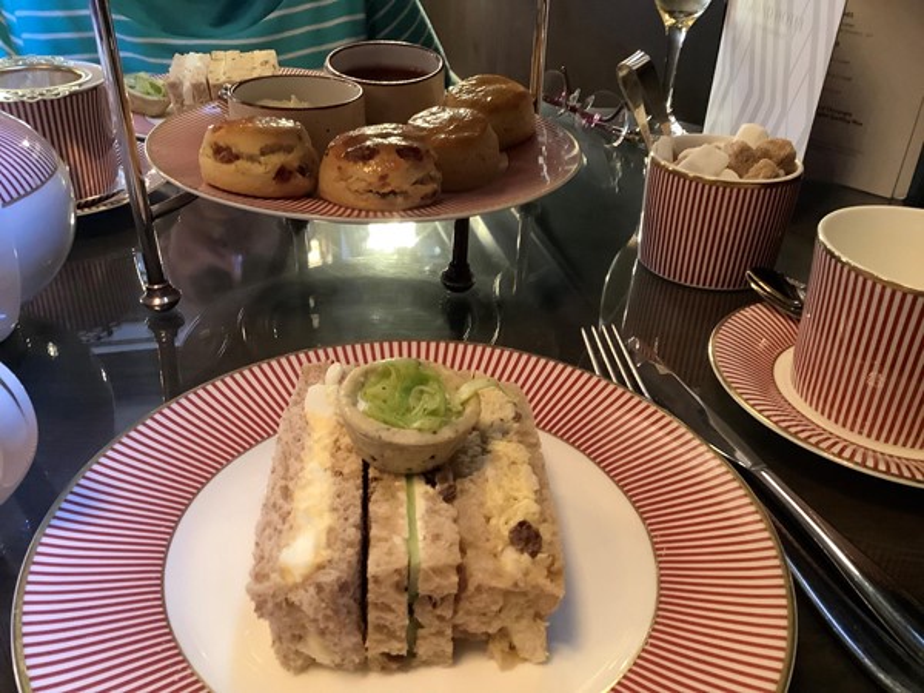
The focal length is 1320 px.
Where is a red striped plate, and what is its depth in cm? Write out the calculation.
Pixel: (499, 194)
Edges: (154, 167), (570, 179)
Apparent size = √((570 − 154)² + (179 − 167)²) = 416 px
Actual size ≈ 20.0 cm
Distance = focal length × actual size / apparent size = 1320 × 20.0 / 416 = 63.5 cm
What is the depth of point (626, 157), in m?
0.809
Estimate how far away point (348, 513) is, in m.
0.446
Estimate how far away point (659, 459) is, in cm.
50.0
